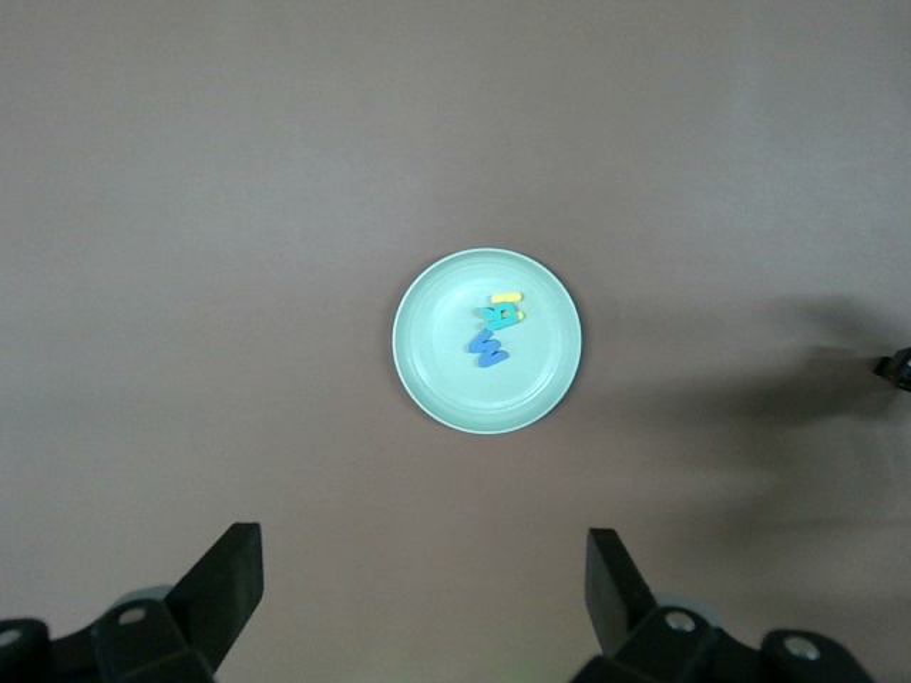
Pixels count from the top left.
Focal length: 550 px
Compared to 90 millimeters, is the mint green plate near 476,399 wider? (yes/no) yes
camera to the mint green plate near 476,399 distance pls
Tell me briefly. It's 613 millimeters away.
